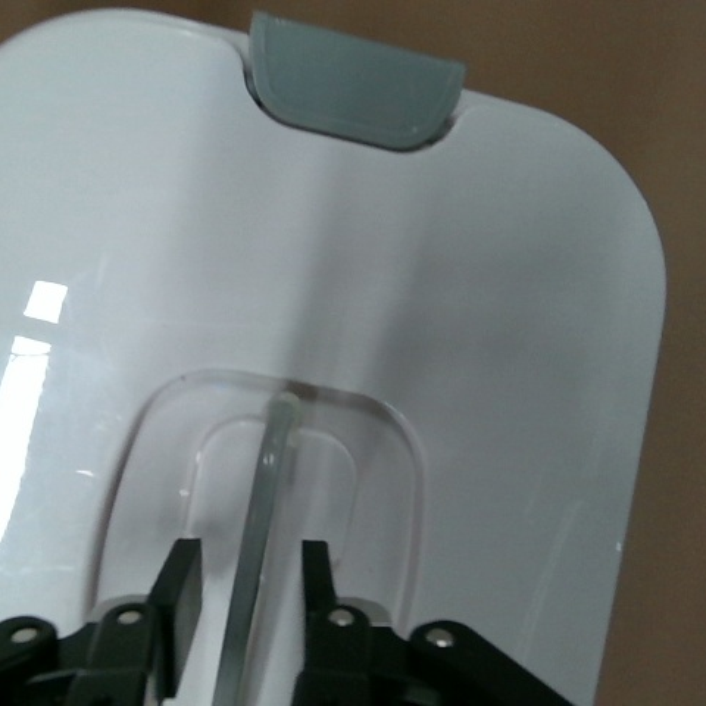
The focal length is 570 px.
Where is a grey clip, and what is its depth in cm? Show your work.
Location: (318, 80)
Opposite edges: (252, 63), (450, 113)
Size in the image = √((450 - 252)² + (113 - 63)²) = 204 px
Physical size ≈ 7.3 cm
Depth = focal length × physical size / size in the image = 570 × 7.3 / 204 = 20.4 cm
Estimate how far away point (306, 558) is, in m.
0.148
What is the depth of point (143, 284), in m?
0.192
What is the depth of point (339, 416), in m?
0.213
